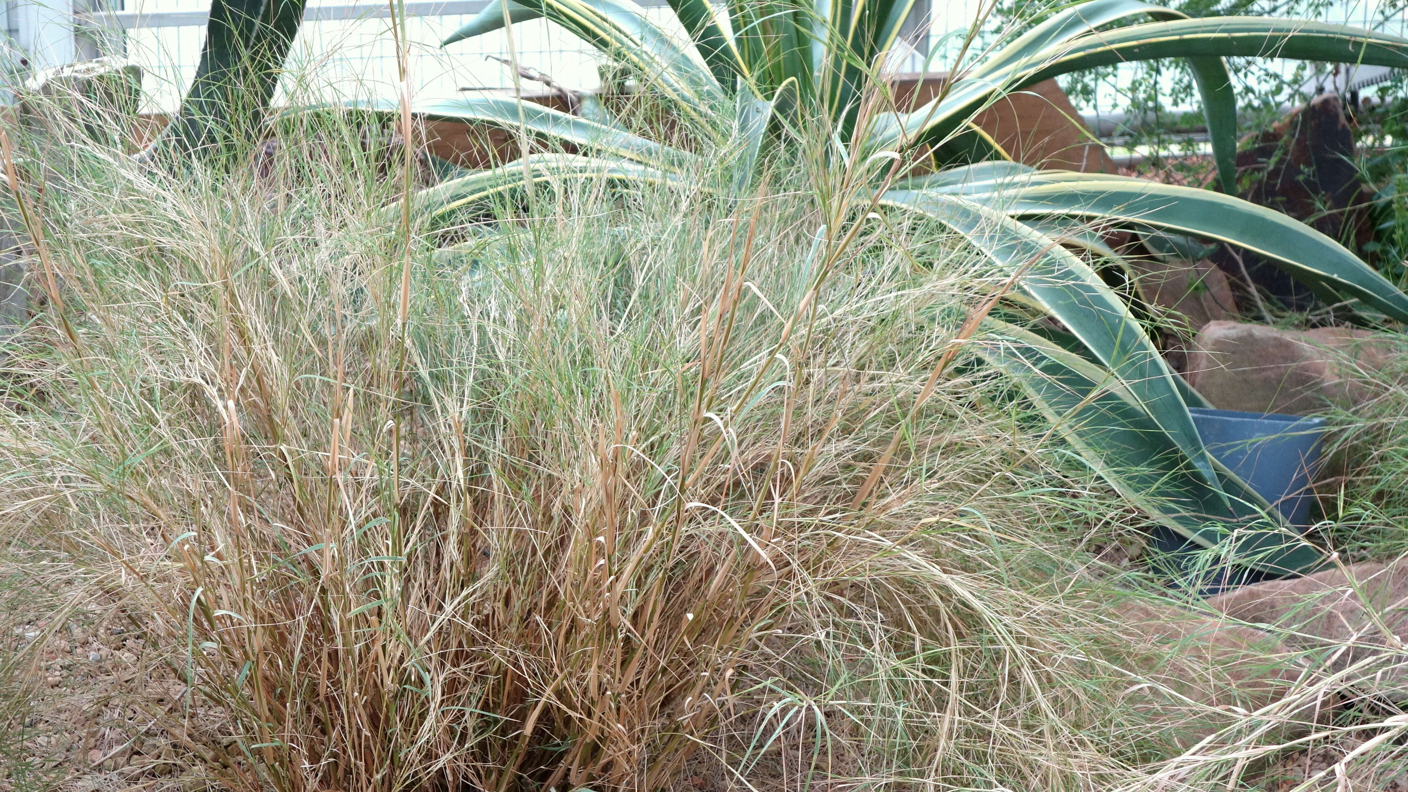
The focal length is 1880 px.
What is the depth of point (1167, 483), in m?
1.727
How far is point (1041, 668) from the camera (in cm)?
142.1
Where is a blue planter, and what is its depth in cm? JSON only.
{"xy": [1260, 468], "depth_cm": 199.4}
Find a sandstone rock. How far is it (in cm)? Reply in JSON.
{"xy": [1304, 190], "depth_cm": 260.8}
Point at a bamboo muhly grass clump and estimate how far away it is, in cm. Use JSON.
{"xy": [519, 482], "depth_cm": 143.6}
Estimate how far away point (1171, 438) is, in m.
1.710
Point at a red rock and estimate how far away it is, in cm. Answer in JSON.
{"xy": [1286, 367], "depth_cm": 209.9}
